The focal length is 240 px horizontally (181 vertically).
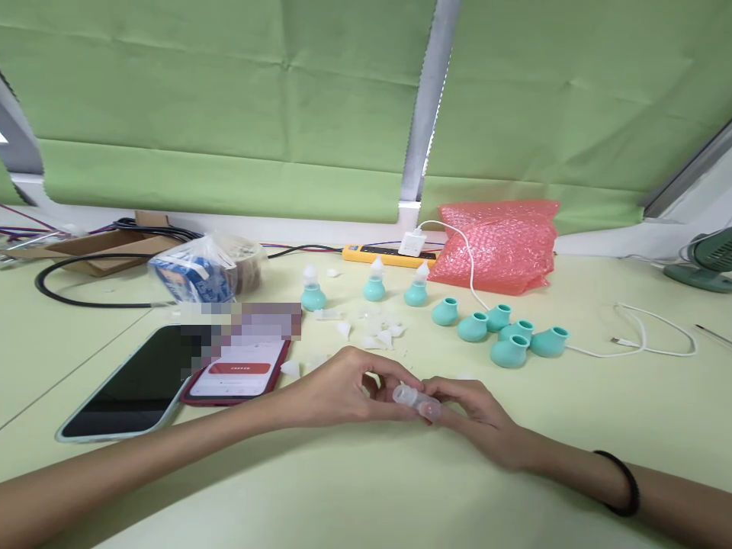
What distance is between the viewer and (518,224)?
42.3 cm

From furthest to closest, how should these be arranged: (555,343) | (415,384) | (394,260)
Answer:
(394,260)
(555,343)
(415,384)

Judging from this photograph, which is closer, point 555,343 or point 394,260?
point 555,343

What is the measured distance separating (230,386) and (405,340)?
0.21 m

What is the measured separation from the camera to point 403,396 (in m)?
0.19

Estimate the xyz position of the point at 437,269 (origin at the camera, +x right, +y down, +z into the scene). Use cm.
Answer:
(14.2, -1.4, 46.6)

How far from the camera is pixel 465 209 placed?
1.639 ft

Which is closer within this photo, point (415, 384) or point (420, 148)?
point (415, 384)

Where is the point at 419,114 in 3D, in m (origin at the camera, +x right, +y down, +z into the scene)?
(0.107, -0.418, 0.475)

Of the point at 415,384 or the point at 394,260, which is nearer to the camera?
the point at 415,384

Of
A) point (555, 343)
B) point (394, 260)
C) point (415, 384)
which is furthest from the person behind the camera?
point (394, 260)

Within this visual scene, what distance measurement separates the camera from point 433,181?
1.671 ft

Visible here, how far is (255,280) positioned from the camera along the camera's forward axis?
1.319ft

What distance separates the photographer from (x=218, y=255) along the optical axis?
1.051 feet

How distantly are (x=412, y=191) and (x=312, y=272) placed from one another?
40.5 centimetres

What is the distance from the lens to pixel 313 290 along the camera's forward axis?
357 millimetres

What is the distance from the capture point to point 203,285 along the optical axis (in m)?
0.32

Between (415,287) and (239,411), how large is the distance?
28.2cm

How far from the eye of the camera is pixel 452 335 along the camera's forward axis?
1.118 ft

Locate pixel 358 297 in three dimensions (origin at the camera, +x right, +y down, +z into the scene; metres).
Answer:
(-0.010, 0.051, 0.410)

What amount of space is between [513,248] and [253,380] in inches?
18.12

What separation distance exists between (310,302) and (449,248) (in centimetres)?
29.3

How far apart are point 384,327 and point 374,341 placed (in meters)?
0.03
